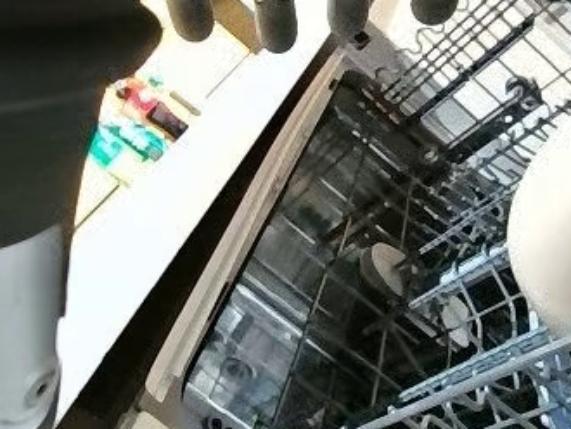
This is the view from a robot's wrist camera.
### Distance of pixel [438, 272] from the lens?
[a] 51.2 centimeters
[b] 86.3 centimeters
a

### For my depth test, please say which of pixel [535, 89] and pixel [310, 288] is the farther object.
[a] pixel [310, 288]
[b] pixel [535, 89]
b

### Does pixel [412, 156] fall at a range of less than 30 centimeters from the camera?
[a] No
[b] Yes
a

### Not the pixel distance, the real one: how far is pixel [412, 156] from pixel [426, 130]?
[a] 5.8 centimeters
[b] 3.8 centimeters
b

